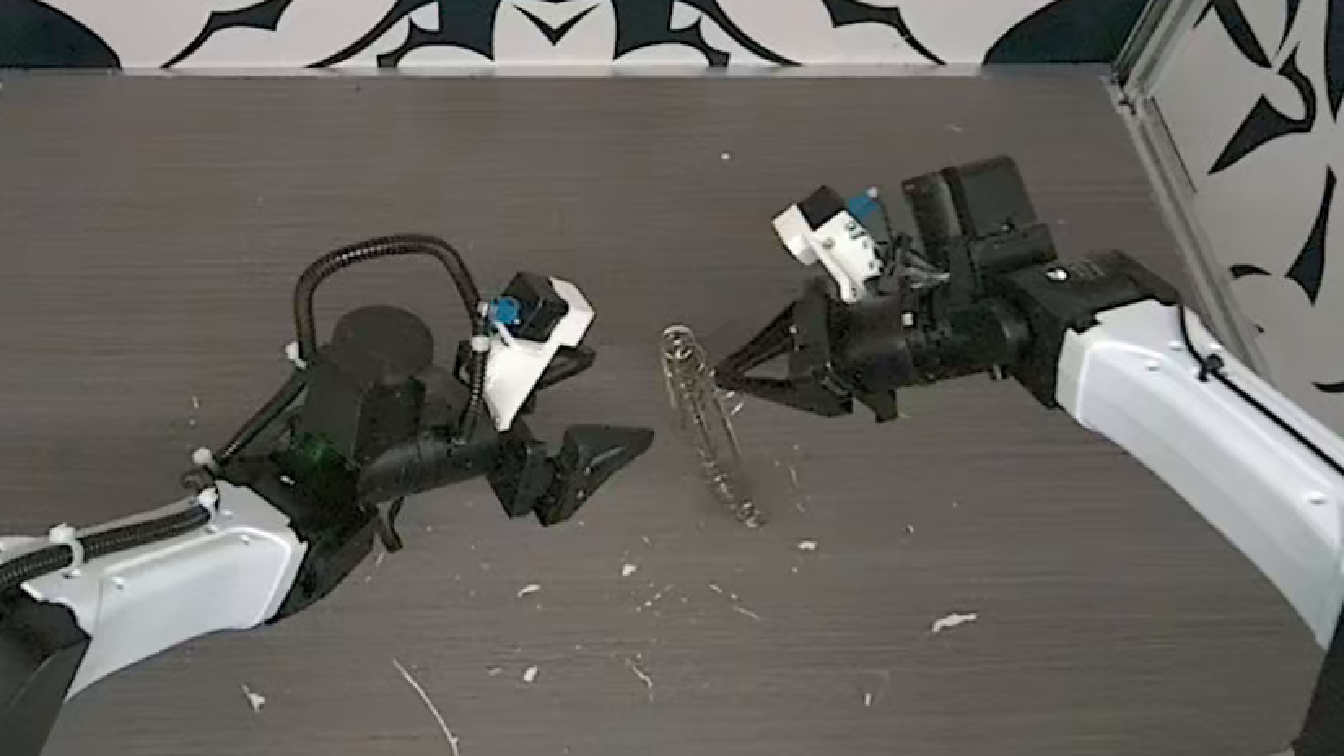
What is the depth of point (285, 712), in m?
0.853
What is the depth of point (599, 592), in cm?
89.8
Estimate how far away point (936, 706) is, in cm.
85.3
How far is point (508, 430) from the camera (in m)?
0.741
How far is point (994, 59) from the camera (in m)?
1.273
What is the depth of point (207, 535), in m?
0.587
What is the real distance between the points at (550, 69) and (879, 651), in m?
0.633
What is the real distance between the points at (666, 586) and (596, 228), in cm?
33.3
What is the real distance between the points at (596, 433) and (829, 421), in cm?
15.4
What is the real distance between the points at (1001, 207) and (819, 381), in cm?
14.3
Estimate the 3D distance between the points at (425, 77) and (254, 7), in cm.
18.2
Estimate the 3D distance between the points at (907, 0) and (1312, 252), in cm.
41.2
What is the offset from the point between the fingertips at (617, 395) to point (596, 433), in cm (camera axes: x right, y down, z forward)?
-1.9, 1.2, -6.7
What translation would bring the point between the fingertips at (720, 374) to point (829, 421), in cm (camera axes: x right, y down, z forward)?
6.3, 2.5, -3.7
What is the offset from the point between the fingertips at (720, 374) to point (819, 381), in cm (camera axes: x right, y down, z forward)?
4.2, -0.9, -9.3
